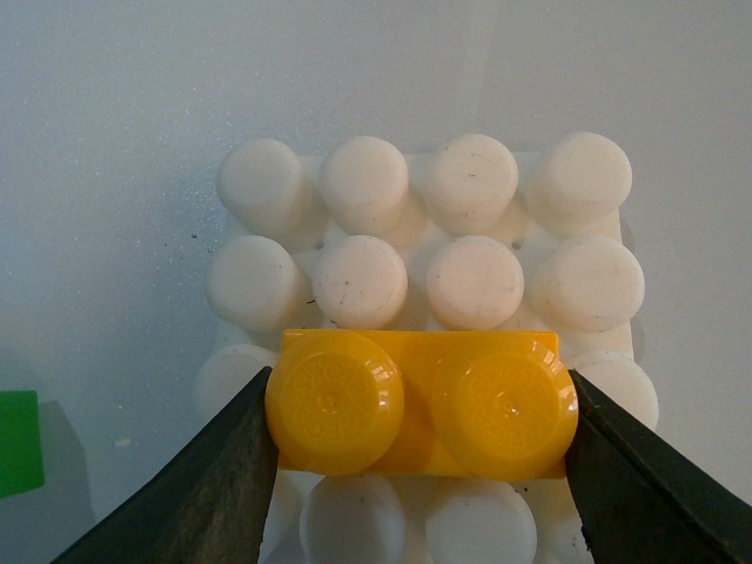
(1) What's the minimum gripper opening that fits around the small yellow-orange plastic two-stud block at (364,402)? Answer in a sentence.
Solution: The span of the small yellow-orange plastic two-stud block at (364,402) from edge to edge is 2.7 centimetres.
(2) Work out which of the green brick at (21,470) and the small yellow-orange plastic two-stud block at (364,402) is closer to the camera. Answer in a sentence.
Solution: Of the green brick at (21,470) and the small yellow-orange plastic two-stud block at (364,402), the lower depth value goes to the small yellow-orange plastic two-stud block.
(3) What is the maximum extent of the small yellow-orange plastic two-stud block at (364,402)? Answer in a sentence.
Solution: The estimated length of the small yellow-orange plastic two-stud block at (364,402) is 5.4 centimetres.
